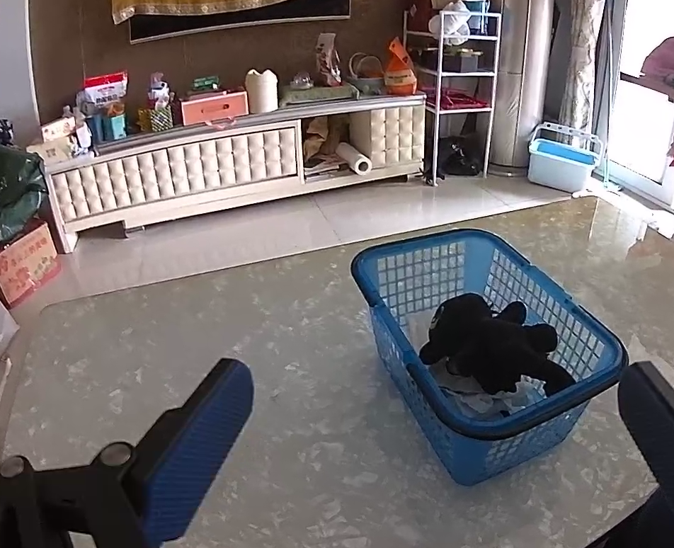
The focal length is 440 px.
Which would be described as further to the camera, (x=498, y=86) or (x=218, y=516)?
(x=498, y=86)

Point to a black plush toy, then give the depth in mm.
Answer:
(490, 341), 355 mm

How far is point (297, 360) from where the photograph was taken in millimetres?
521

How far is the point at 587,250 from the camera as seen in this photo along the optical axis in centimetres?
66.9

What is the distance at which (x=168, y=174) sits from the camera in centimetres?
162.7

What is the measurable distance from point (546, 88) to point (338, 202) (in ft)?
3.944

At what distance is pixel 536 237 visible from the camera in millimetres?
720

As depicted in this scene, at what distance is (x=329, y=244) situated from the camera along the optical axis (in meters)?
1.576

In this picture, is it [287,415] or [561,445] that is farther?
[287,415]

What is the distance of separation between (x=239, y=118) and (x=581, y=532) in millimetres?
1655

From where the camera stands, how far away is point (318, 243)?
159.1cm

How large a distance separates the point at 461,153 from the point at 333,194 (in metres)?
0.667

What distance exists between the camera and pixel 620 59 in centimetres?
164.5

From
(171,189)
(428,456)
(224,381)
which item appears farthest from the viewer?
(171,189)

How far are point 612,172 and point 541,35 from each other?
814 millimetres

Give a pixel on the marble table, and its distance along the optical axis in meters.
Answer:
(320,525), 0.342 meters

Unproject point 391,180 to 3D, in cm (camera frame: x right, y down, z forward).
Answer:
(25.6, -44.6, 202.4)

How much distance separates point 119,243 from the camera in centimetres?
165.1

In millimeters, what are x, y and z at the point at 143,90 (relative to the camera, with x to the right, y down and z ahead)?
(-897, -763, 1668)

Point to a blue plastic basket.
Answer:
(498, 447)
